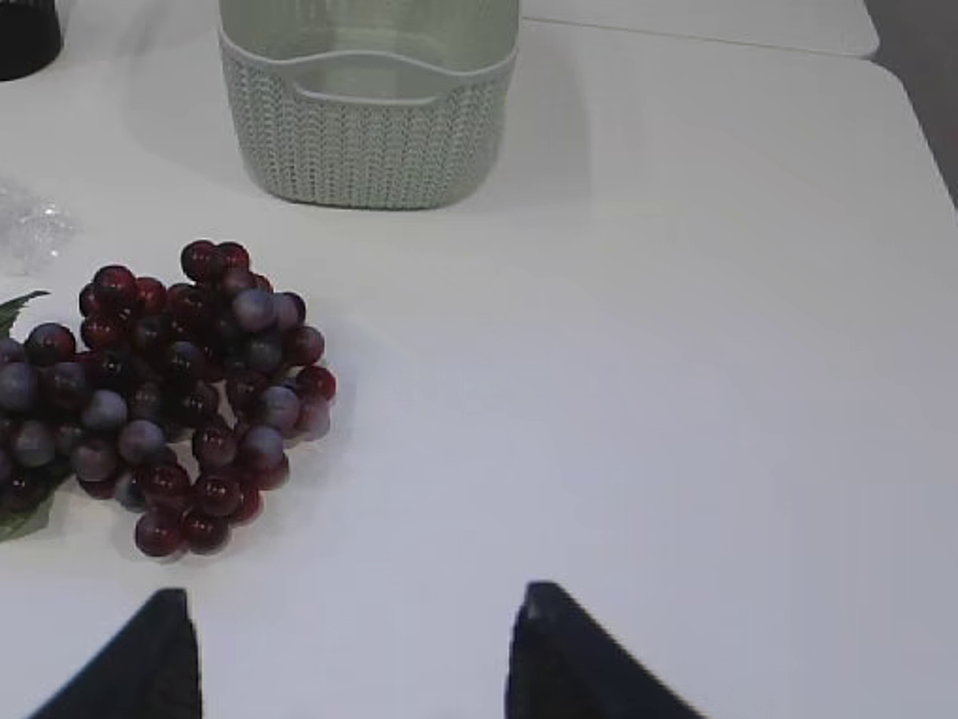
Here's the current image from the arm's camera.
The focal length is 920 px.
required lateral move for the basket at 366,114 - right
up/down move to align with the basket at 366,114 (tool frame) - up by 21 millimeters
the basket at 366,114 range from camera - 449 millimeters
